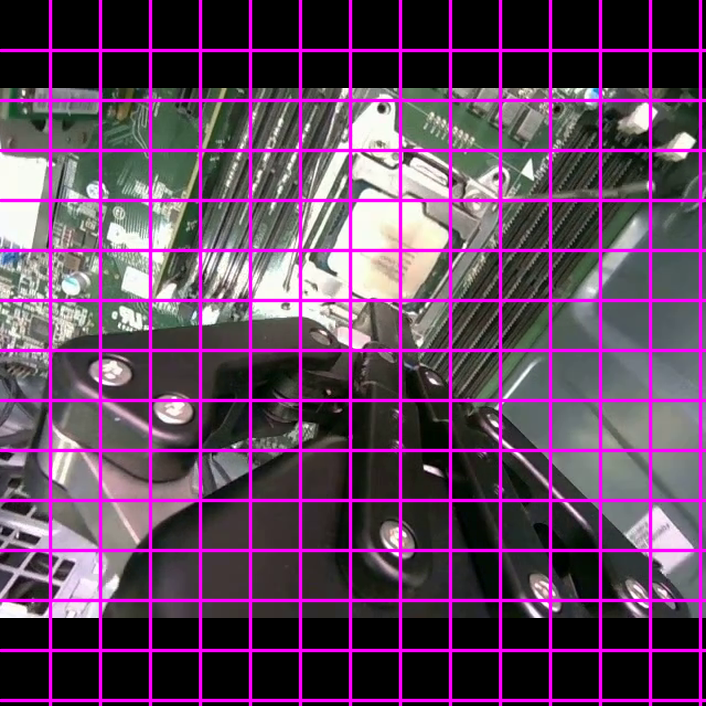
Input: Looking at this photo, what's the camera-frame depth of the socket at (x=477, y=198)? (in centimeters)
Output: 18.5 centimetres
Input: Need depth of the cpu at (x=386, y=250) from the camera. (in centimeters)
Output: 19.2 centimetres
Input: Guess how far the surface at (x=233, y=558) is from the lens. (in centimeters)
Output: 5.6 centimetres
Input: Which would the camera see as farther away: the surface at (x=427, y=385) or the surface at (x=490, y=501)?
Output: the surface at (x=427, y=385)
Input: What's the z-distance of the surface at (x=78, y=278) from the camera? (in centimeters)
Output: 19.7 centimetres
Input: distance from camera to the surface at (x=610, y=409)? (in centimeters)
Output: 16.5 centimetres
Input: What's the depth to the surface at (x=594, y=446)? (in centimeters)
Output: 16.5 centimetres
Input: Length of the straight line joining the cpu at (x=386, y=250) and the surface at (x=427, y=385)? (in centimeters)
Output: 8.6 centimetres
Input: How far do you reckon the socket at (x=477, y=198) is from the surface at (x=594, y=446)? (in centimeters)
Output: 11.0 centimetres
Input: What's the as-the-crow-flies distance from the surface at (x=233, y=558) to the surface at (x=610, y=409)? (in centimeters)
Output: 15.8 centimetres
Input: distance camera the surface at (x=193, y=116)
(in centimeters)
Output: 16.7 centimetres
